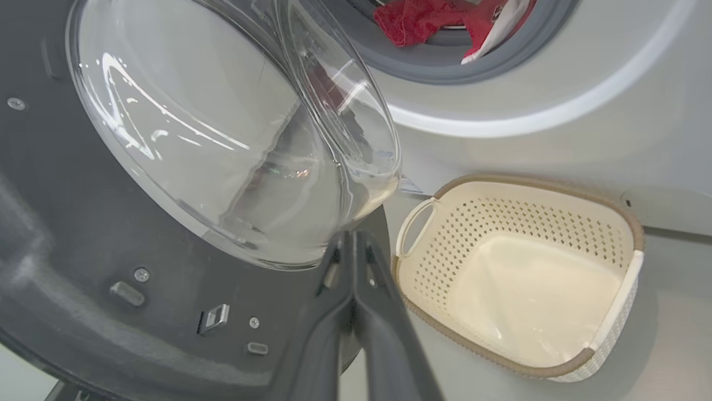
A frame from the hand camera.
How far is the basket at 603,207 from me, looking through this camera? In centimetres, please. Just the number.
41.0
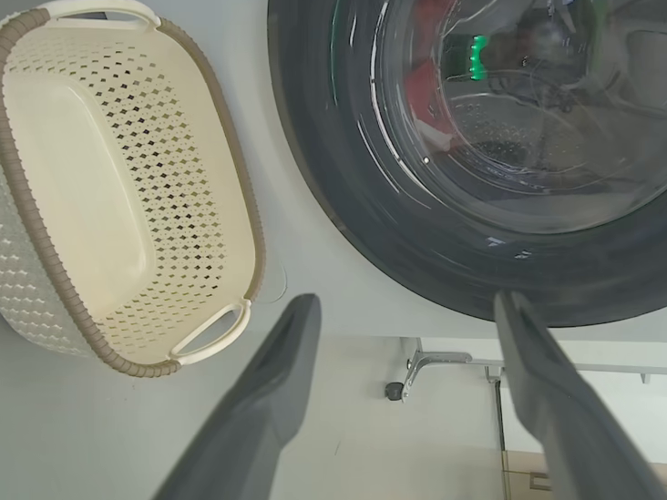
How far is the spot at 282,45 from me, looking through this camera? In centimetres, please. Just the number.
37.3
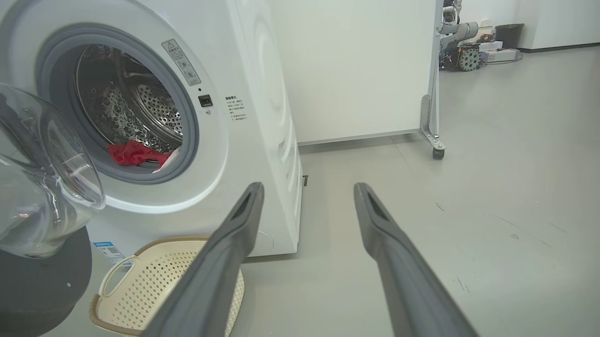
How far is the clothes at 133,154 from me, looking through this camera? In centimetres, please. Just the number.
55.4
